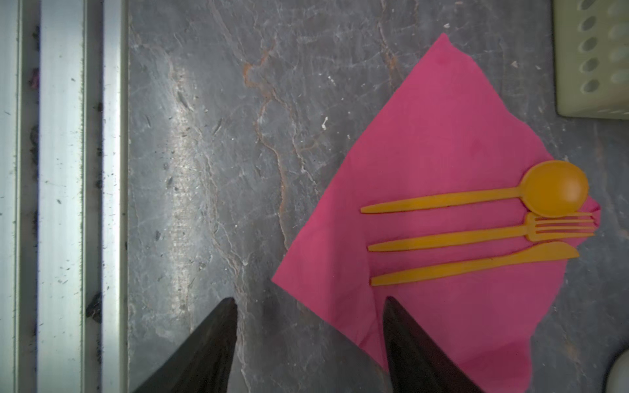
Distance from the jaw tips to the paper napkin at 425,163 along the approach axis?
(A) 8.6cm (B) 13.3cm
(A)
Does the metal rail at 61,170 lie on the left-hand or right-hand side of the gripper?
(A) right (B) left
(B)
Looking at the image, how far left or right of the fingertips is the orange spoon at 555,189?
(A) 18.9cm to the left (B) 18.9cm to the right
(B)
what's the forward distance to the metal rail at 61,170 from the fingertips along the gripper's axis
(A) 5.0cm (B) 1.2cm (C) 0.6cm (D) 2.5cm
(A)
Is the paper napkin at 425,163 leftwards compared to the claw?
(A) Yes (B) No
(B)
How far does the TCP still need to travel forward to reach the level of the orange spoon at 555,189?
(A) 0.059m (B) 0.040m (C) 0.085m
(C)
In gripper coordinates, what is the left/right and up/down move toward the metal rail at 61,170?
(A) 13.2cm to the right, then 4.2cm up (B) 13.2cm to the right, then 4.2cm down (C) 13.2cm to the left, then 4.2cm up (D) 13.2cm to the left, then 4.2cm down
(C)
